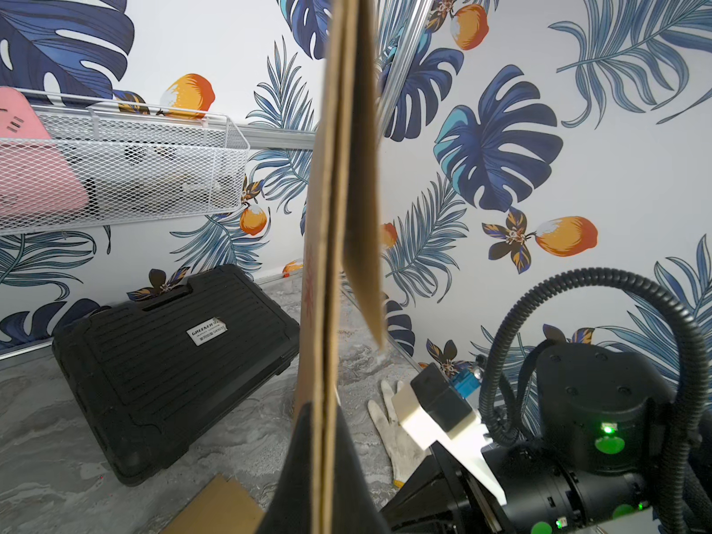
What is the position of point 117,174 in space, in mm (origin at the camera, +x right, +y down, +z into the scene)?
(-283, -102, 319)

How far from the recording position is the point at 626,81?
19.77 inches

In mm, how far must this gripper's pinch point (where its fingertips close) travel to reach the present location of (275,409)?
538

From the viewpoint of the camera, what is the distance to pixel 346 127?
0.067 m

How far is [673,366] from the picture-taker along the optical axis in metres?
0.534

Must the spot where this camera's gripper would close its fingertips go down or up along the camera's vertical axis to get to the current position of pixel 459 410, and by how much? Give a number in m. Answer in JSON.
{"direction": "down", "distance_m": 0.051}

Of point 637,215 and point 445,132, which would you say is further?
point 445,132

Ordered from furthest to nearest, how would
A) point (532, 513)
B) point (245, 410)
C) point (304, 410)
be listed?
point (245, 410) → point (532, 513) → point (304, 410)

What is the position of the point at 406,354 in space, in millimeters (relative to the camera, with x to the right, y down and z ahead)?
(131, 222, 848)

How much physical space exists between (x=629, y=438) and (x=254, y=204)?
2.168ft

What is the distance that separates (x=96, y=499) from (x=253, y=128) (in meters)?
0.589

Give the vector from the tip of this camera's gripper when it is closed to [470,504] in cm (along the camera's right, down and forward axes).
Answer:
(9.4, 12.0, 14.6)

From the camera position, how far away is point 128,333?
19.04 inches

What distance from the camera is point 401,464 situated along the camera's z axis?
588 mm

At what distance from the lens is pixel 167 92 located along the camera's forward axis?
41.8 cm

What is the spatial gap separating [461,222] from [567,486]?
1.786ft

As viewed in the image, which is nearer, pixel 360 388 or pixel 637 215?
pixel 637 215

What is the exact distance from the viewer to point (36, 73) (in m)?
0.302

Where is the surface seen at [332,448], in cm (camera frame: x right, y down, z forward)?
(-0.6, 4.1, 7.5)

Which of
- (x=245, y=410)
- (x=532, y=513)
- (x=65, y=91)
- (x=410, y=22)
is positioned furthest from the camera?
(x=410, y=22)

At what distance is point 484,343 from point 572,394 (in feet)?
1.768

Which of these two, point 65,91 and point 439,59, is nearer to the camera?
point 65,91

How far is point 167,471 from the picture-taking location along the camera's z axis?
434 millimetres

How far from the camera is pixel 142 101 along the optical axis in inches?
15.74

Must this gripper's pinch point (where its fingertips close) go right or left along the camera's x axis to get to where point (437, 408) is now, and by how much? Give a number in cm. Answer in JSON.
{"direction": "right", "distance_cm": 6.7}

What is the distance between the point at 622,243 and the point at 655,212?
0.057m

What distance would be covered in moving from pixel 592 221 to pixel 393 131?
0.467 m
